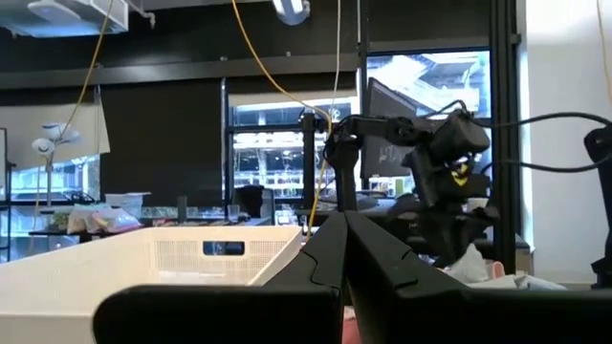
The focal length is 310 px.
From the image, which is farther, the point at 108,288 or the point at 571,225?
the point at 571,225

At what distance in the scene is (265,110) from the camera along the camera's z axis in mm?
3269

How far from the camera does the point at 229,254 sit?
58.1 cm

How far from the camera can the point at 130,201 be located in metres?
2.902

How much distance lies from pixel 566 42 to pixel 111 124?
179.00 inches

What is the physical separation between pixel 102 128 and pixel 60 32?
39.10 inches

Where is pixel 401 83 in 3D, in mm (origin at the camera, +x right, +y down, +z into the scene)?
(963, -963, 3226)

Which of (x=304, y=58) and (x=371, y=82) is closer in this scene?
(x=371, y=82)

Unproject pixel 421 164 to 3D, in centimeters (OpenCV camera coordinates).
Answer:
(18.6, -1.8, 51.3)

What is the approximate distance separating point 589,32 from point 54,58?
5308 millimetres

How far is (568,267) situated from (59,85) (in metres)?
5.438

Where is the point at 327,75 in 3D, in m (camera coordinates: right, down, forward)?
(0.192, -1.033, 3.200)

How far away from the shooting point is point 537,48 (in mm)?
2796

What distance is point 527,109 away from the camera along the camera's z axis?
2813mm

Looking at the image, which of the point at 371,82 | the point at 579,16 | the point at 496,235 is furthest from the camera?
the point at 579,16

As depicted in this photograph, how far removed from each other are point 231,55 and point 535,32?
9.571 feet

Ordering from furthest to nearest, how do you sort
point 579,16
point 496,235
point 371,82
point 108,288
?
point 579,16 → point 371,82 → point 496,235 → point 108,288

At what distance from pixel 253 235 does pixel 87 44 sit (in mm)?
3909

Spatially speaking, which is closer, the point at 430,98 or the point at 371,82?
the point at 371,82

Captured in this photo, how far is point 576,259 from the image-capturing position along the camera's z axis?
281.3 cm

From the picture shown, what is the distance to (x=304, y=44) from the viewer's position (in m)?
3.176

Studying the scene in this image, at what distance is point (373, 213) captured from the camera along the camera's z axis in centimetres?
139.0

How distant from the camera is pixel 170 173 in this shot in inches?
129.83
